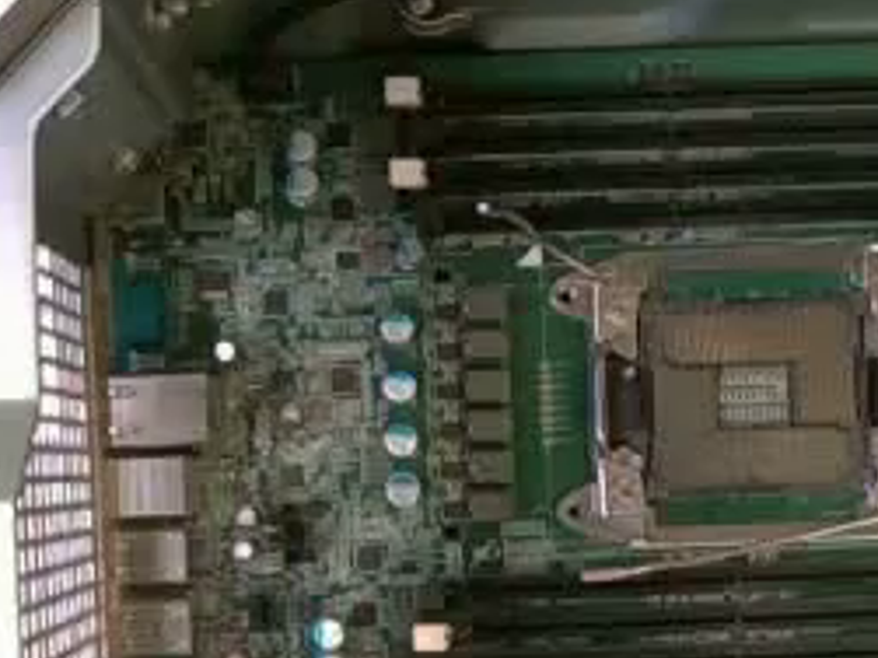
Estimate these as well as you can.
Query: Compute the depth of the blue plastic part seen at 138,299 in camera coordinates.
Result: ~34.8 centimeters
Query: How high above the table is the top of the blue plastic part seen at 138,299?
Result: ~2.9 centimeters
